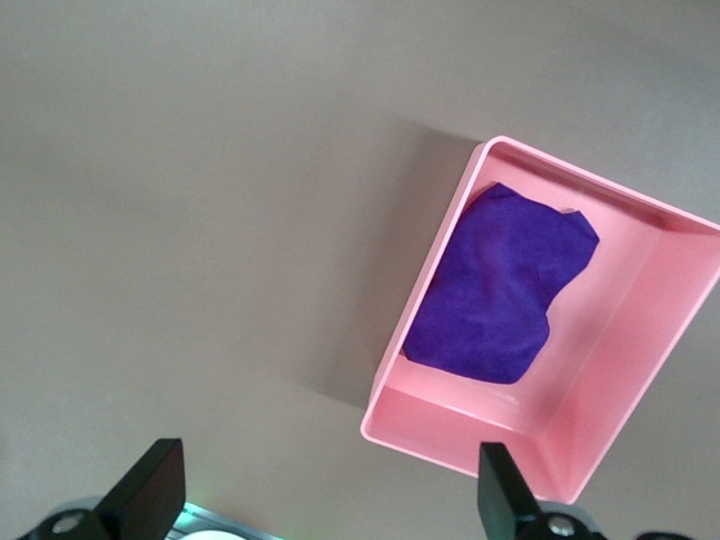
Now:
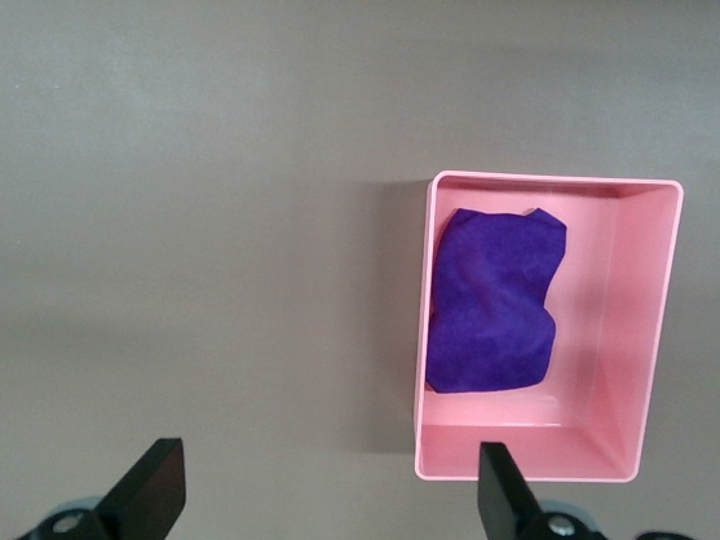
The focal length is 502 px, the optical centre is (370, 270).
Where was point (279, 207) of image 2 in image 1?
[314, 115]
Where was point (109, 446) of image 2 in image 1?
[62, 300]
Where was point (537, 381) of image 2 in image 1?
[509, 382]
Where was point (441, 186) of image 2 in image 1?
[490, 152]
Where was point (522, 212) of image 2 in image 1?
[561, 209]
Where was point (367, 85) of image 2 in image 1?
[452, 16]
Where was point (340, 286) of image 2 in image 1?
[348, 219]
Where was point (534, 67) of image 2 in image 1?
[634, 60]
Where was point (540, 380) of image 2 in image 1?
[513, 382]
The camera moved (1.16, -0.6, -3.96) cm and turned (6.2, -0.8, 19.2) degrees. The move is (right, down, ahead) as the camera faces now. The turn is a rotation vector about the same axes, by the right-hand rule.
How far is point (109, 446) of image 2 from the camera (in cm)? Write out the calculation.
Match in image 1: (62, 300)
Lens distortion: small
Corrected for the turn = (62, 300) rotated by (-6.2, 0.8, -19.2) degrees = (101, 454)
Parallax in x = 101 - 109 = -8 px, too small to triangulate
Depth by eye ≈ 62.0 cm
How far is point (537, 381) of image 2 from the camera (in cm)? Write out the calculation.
Match in image 1: (509, 382)
Lens distortion: small
Corrected for the turn = (509, 382) rotated by (-6.2, 0.8, -19.2) degrees = (559, 385)
Parallax in x = 559 - 537 = 22 px
Pixels from centre = 559 - 370 = 189 px
Depth = (focal length * move right - pixels from centre * move ahead) / parallax = (502 * 1.16 - 189 * (-3.96)) / 22 = (582.32 - (-748.44)) / 22 = 1330.76 / 22 = 60.5 cm
